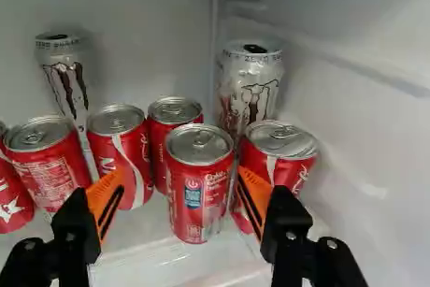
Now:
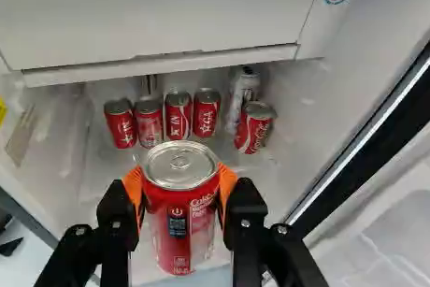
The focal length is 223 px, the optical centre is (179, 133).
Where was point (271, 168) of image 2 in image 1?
hidden
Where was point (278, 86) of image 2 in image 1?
[324, 72]
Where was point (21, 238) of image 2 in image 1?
out of view
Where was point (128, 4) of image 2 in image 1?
out of view
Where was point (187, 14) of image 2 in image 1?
out of view
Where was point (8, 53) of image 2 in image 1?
out of view
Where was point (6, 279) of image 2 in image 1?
out of view
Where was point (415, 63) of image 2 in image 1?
out of view
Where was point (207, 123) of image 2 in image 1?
hidden
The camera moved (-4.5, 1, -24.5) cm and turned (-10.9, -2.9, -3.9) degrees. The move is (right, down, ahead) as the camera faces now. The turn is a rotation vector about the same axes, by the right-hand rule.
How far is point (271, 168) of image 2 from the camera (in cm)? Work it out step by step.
In image 1: hidden, so can't triangulate
Estimated depth: about 48.6 cm
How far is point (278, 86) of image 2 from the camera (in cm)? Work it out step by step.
In image 1: (324, 72)
Lens distortion: small
With the camera's turn undone = (324, 72) rotated by (10.9, 2.9, 3.9) degrees = (358, 32)
Disparity in x = 358 - 278 = 80 px
Pixels from centre = 358 - 179 = 179 px
Depth = (focal length * move right - pixels from centre * move ahead) / disparity = (223 * (-4.5) - 179 * (-24.5)) / 80 = (-1003.5 - (-4385.5)) / 80 = 3382 / 80 = 42.3 cm
